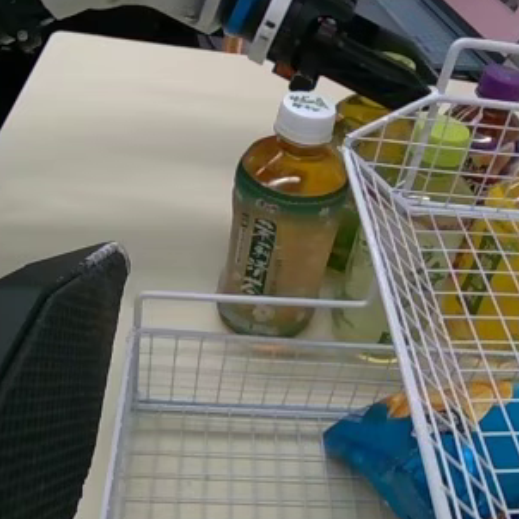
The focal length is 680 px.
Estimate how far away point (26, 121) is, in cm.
54.4
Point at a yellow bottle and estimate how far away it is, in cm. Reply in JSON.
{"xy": [512, 262], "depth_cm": 36.1}
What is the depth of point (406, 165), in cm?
28.7
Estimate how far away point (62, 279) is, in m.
0.08
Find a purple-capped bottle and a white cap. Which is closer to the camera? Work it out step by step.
Purple-capped bottle: at (500, 86), depth ≈ 38.6 cm
White cap: at (306, 116), depth ≈ 32.3 cm
Depths: 32.3 < 38.6
Closer: white cap
